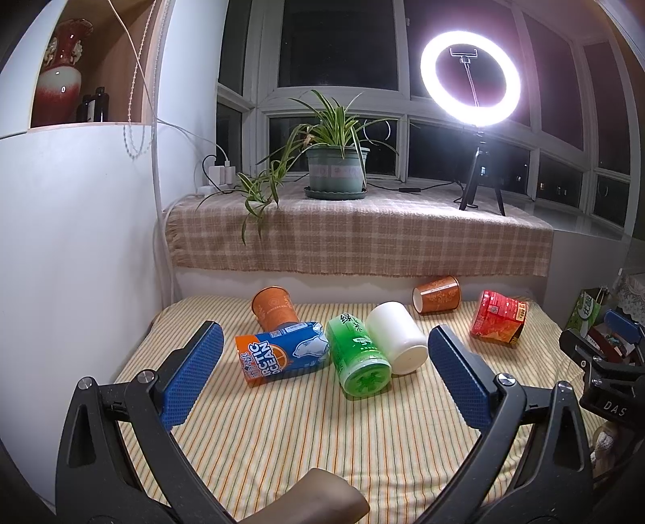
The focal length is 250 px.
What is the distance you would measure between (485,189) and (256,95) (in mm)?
1297

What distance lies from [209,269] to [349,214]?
32.0cm

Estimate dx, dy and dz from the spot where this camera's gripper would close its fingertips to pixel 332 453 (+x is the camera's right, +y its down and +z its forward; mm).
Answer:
(11, 181, 75)

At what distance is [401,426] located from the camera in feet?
0.769

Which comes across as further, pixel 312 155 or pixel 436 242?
pixel 312 155

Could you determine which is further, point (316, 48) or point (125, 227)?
point (316, 48)

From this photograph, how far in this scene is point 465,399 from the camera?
67 mm

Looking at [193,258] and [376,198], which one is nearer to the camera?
[193,258]

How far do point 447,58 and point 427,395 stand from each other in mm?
696

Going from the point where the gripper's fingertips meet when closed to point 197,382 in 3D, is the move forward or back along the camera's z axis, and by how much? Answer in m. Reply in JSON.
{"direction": "back", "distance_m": 0.053}

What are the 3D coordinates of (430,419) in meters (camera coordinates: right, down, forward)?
(0.134, 0.206, 0.237)

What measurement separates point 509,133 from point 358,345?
146.5 centimetres

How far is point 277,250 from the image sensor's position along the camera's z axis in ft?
1.564

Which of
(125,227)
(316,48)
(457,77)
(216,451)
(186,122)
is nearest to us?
(216,451)

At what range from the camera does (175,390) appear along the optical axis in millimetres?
62

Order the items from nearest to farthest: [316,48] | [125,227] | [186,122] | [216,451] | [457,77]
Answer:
[216,451] → [125,227] → [457,77] → [186,122] → [316,48]

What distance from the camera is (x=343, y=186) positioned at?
0.524 m

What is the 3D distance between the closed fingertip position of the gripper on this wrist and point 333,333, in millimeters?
220

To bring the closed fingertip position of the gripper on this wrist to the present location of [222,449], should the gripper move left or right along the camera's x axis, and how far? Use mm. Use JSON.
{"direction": "left", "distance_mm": 113}

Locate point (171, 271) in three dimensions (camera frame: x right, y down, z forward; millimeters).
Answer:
(-350, 38, 494)

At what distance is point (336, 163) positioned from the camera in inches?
19.72

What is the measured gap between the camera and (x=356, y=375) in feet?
0.863

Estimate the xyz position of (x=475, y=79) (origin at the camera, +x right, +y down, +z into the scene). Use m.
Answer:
(0.369, -0.423, 0.399)

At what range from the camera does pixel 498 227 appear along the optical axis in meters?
0.431

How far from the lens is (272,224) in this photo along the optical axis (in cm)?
45.6

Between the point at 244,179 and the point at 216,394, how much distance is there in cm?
36.5

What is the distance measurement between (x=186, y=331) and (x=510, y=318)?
569mm
